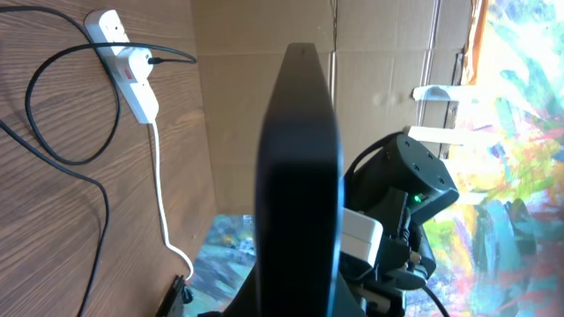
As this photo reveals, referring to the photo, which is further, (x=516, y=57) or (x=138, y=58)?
(x=516, y=57)

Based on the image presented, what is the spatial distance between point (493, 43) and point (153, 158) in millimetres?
1017

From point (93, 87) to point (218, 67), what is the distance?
524 mm

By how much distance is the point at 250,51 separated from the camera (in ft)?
2.94

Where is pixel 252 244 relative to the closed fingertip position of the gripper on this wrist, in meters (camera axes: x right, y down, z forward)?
(-0.123, 0.316, 1.075)

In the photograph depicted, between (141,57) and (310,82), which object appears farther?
(141,57)

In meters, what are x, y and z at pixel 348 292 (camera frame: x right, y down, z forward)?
(0.019, 0.039, 0.082)

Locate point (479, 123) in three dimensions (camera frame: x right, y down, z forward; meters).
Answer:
(0.663, -0.118, 0.955)

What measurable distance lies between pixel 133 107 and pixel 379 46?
2.353 ft

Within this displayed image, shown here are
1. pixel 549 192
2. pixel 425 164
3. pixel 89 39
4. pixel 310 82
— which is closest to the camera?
pixel 310 82

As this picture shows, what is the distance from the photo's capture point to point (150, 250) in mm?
596

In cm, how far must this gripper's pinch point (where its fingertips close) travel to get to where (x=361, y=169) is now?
16.7

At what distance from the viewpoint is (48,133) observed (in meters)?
0.35

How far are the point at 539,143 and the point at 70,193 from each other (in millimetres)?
1318

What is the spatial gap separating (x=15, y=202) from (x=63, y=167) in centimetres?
7.3

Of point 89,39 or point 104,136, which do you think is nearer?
point 89,39

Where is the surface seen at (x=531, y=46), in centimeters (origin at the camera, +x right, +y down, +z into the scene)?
(75.8, -34.3, 86.3)

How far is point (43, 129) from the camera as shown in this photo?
13.70 inches

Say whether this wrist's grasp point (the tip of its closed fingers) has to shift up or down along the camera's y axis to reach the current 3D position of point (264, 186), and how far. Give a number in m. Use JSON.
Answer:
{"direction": "up", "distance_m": 0.029}

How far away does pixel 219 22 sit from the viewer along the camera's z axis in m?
0.87

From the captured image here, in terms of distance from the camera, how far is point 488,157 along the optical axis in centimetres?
100.0

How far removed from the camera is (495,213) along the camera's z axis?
108.4cm

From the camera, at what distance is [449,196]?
0.739 ft

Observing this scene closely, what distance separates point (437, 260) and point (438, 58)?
793 mm

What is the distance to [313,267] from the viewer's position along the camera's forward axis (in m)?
0.06

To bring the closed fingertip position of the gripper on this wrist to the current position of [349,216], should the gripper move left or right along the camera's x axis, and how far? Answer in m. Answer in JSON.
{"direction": "right", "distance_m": 0.036}

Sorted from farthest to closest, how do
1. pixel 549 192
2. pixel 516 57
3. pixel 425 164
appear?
pixel 549 192 → pixel 516 57 → pixel 425 164
